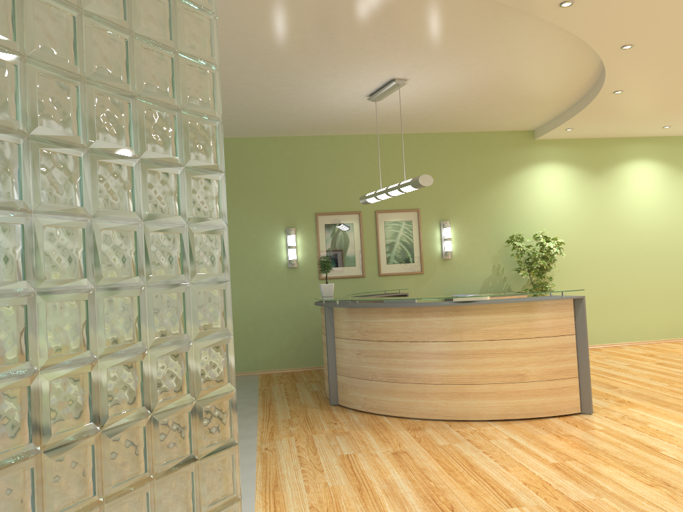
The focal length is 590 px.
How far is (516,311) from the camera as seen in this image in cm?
531

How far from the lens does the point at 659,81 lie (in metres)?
6.60

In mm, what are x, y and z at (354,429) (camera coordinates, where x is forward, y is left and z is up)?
(5306, -117, -1559)

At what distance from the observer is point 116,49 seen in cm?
181

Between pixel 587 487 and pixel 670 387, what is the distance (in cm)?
327

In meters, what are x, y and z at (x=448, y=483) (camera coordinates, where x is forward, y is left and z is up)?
(3.85, -0.70, -1.48)

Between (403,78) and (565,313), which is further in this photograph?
(403,78)

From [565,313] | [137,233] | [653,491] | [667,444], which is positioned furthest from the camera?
[565,313]

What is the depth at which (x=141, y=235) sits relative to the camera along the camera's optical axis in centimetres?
185

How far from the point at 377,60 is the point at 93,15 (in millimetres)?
4464

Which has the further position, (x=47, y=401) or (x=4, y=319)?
(x=47, y=401)

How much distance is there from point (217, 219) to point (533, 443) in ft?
11.6

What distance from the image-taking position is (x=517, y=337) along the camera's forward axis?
531 cm

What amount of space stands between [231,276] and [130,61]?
6.93m

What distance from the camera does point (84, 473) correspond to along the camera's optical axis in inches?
63.0

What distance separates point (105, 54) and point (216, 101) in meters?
0.49

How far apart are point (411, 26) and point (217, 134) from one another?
347 cm

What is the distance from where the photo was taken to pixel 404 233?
9028 millimetres

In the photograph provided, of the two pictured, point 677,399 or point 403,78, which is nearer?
point 677,399

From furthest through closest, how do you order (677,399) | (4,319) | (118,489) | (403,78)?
1. (403,78)
2. (677,399)
3. (118,489)
4. (4,319)

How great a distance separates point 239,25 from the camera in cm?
488

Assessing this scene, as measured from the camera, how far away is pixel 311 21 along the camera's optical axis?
490 cm

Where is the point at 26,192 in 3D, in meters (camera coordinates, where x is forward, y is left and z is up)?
(1.48, 0.79, 0.16)
